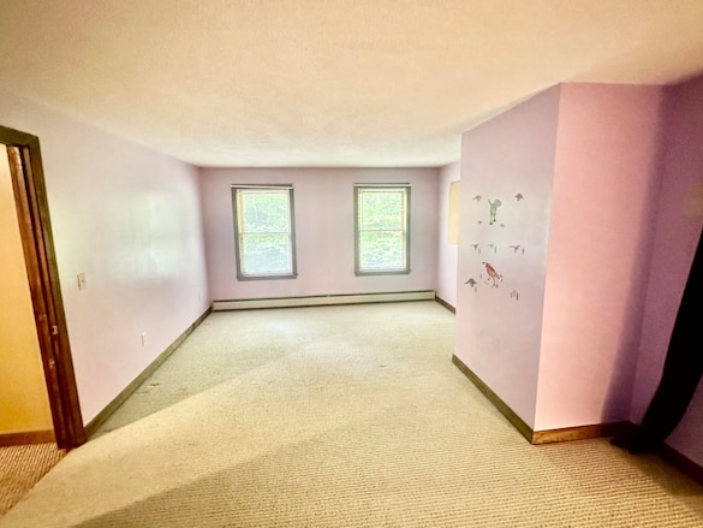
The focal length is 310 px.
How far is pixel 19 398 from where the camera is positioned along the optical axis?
6.85 ft

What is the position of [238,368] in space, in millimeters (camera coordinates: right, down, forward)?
(-1127, 1042, 3141)

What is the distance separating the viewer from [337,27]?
113 centimetres

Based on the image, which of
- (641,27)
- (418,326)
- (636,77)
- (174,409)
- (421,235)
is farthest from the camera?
(421,235)

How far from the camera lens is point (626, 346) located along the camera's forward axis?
2061 mm

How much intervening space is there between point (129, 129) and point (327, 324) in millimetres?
3034

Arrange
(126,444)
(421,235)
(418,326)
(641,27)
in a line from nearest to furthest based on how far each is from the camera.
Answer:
1. (641,27)
2. (126,444)
3. (418,326)
4. (421,235)

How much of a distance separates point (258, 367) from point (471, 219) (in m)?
2.47

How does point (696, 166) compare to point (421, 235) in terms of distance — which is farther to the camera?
point (421, 235)

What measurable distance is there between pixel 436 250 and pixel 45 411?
4897 millimetres

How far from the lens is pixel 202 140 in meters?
2.83

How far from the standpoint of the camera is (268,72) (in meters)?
1.49

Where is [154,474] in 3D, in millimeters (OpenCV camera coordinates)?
(-1153, 1229, 1841)

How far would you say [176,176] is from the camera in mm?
3762

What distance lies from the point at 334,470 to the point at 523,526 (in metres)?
0.97

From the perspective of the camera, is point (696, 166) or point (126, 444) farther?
point (126, 444)

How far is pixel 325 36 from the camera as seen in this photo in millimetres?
1188

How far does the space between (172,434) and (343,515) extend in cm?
136

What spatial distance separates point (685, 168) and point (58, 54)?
3.15 meters

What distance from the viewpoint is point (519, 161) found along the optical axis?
2106mm

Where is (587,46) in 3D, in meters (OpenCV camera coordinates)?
(0.99, -0.91, 1.33)

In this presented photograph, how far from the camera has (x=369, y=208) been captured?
5.10 metres
